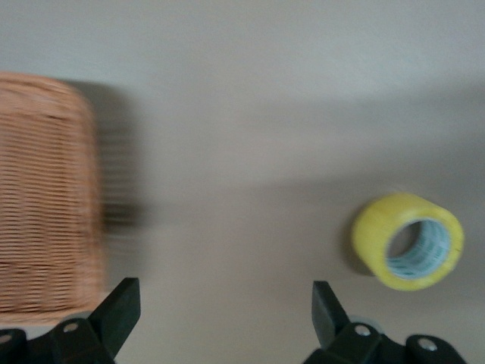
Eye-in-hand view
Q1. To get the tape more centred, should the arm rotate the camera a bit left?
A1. No

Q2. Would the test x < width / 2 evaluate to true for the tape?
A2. No

